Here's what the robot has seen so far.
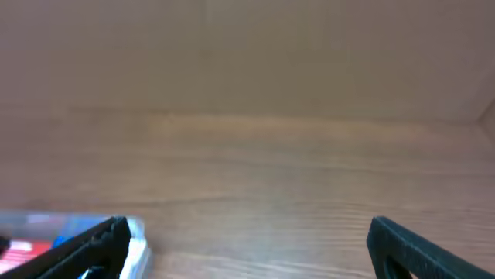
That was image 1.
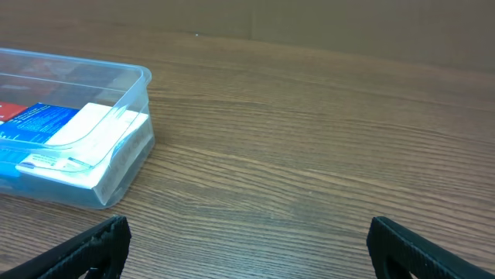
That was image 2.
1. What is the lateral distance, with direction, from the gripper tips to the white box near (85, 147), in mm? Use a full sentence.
The side offset from the fingertips to the white box near (85, 147) works out to 136 millimeters left.
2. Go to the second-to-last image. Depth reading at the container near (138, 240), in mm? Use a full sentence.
From where the picture was taken, the container near (138, 240) is about 409 millimeters away.
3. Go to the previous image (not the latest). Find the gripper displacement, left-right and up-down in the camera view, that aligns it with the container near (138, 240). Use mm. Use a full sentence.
Lining the jaws up with the container near (138, 240) requires a translation of 177 millimeters left and 251 millimeters down.
